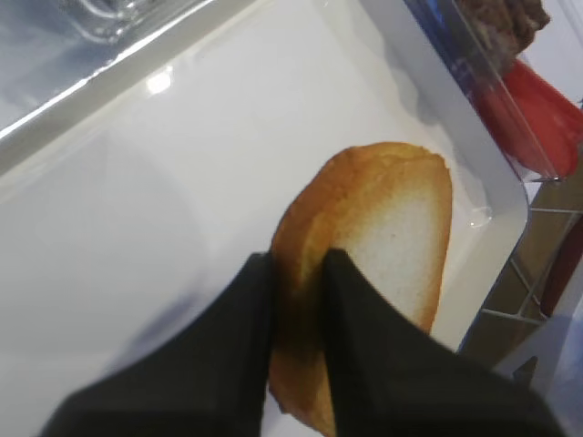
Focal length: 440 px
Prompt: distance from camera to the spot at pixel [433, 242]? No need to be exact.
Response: I'd say 6 inches.

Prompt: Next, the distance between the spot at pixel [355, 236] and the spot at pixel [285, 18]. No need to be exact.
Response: 8 inches

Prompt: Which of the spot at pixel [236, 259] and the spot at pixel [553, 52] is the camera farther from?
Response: The spot at pixel [553, 52] is further.

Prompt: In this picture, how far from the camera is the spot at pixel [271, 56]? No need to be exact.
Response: Maybe 11 inches.

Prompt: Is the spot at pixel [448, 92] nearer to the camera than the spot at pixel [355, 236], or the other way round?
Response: The closer one is the spot at pixel [355, 236].

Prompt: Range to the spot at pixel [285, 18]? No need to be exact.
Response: Depth: 11 inches.

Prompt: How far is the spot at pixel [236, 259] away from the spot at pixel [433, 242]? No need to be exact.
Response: approx 5 inches

